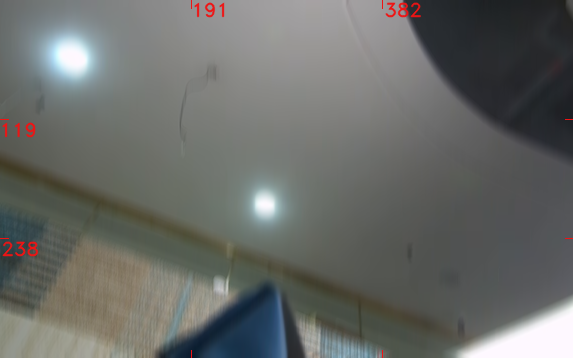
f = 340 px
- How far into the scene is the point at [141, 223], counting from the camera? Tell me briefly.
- Somewhere near 2.61 metres.
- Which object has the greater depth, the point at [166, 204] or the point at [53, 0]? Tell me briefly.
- The point at [166, 204] is more distant.
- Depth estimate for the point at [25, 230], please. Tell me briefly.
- I'd say 0.61 metres.
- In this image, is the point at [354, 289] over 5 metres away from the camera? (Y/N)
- N
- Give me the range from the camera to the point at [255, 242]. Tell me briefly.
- About 2.65 metres.
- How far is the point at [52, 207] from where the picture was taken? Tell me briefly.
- Somewhere near 2.45 metres.
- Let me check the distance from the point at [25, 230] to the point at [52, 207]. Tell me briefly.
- They're about 2.22 metres apart.
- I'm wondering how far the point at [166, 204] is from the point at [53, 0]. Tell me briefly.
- The distance is about 1.41 metres.
